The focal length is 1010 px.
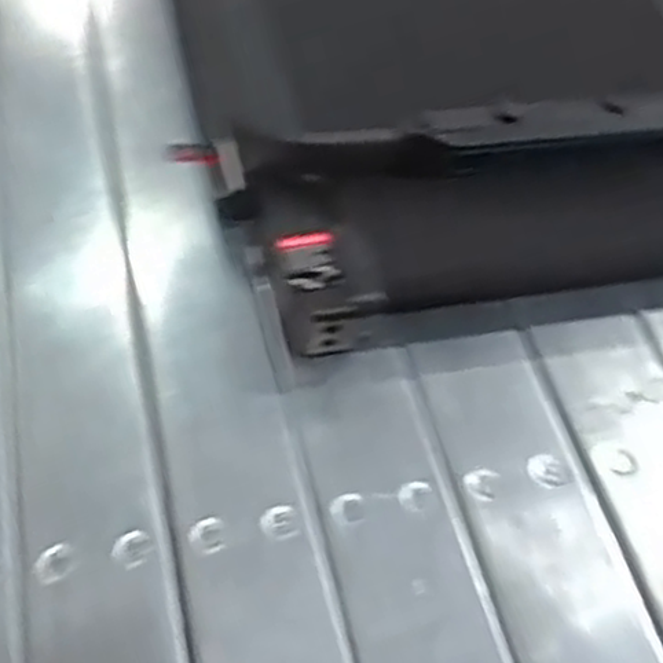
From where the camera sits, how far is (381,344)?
0.821 metres

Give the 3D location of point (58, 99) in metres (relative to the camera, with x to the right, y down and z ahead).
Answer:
(-0.271, -0.229, 0.966)

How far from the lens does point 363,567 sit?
2.327 ft

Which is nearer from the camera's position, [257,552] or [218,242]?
[257,552]

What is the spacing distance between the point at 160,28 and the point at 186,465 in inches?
18.88

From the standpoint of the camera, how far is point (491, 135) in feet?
2.630

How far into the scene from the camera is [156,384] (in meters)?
0.768

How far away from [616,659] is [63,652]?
35.1 cm

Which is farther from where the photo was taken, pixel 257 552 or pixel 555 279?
pixel 555 279

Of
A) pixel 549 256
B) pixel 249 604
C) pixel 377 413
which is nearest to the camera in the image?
pixel 249 604

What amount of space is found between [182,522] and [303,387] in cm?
14.1

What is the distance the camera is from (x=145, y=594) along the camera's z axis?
26.65 inches

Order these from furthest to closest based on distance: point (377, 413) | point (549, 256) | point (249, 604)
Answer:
1. point (549, 256)
2. point (377, 413)
3. point (249, 604)

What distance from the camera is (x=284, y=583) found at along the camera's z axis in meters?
0.696

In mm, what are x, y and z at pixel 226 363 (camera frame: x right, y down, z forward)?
(-82, 24, 784)

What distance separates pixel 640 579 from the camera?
0.729m

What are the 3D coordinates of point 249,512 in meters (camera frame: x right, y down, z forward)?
(-0.058, 0.123, 0.717)

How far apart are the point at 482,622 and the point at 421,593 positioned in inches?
1.64

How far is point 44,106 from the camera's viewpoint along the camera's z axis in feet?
3.169

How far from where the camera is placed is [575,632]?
703mm

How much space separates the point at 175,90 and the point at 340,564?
0.495 m

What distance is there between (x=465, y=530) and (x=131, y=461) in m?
0.238

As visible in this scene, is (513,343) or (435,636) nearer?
(435,636)
